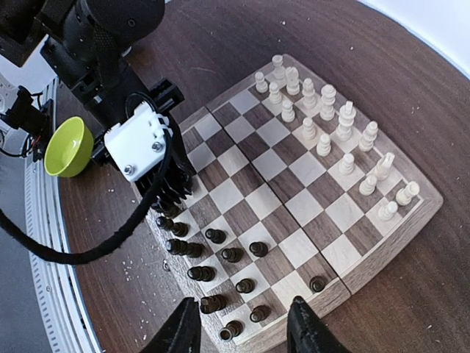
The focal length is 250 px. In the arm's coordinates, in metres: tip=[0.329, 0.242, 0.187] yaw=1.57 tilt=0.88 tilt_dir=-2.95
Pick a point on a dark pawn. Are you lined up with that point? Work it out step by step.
Dark pawn: pixel (258, 248)
Spot straight below the gripper: (277, 294)
Error right in the picture ~ -0.013 m
Error up in the picture ~ 0.044 m
Picture right, in the arm's axes = (cos(yaw), sin(yaw)) = (cos(1.57), sin(1.57)) = (0.001, 1.000)
Picture up, in the arm's axes = (-sin(yaw), cos(yaw)) = (-1.000, 0.001)
Move = error right * picture right + error up * picture up = -0.013 * (0.001, 1.000) + 0.044 * (-1.000, 0.001) = (-0.044, -0.013) m
Goal = tip + move = (0.329, 0.242) + (-0.044, -0.013) = (0.285, 0.229) m
Length of the move = sqrt((-0.044)**2 + (-0.013)**2) = 0.046 m
Lined up (within 0.02 m)? 0.046 >= 0.02, so no
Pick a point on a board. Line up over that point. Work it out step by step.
Board: pixel (265, 187)
Spot straight below the gripper: (277, 294)
Error right in the picture ~ -0.006 m
Error up in the picture ~ 0.110 m
Picture right, in the arm's axes = (cos(yaw), sin(yaw)) = (cos(1.57), sin(1.57)) = (0.001, 1.000)
Picture up, in the arm's axes = (-sin(yaw), cos(yaw)) = (-1.000, 0.001)
Move = error right * picture right + error up * picture up = -0.006 * (0.001, 1.000) + 0.110 * (-1.000, 0.001) = (-0.110, -0.006) m
Goal = tip + move = (0.329, 0.242) + (-0.110, -0.006) = (0.219, 0.236) m
Length of the move = sqrt((-0.110)**2 + (-0.006)**2) = 0.110 m
Lined up already (within 0.02 m)? 0.110 >= 0.02, so no
